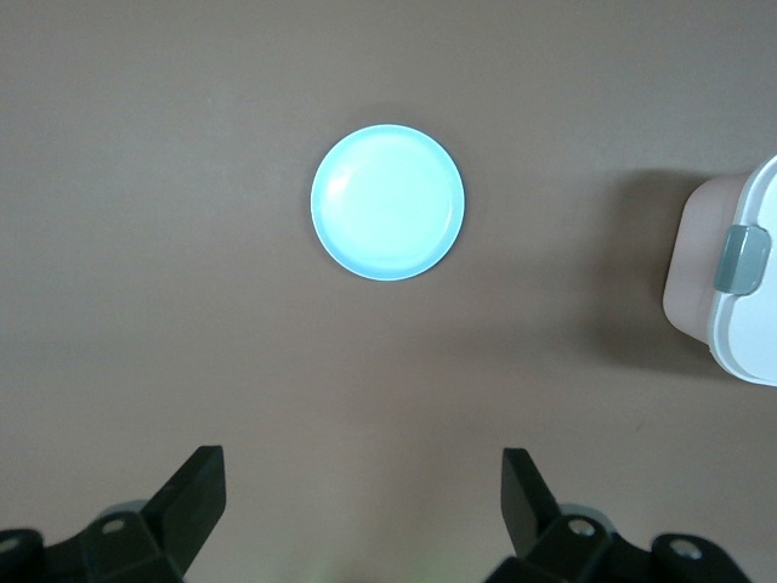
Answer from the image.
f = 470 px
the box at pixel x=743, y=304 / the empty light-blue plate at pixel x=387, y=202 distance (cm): 39.0
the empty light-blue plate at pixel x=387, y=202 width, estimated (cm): 18.8
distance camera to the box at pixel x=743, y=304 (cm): 45.1
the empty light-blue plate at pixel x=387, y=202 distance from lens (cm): 58.3
